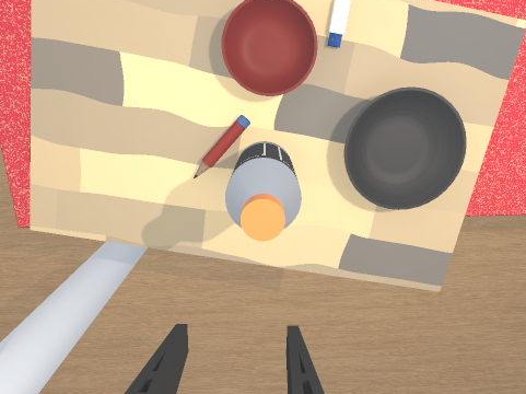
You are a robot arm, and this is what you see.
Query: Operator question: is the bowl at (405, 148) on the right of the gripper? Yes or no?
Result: Yes.
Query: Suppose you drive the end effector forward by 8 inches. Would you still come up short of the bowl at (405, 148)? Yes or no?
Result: Yes.
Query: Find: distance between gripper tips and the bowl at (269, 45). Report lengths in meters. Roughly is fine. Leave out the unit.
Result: 0.32
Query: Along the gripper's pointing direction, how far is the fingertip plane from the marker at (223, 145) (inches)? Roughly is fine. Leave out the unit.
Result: 11
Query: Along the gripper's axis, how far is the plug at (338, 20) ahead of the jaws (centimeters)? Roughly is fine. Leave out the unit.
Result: 29
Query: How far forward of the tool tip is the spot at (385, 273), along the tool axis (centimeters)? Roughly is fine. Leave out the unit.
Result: 30
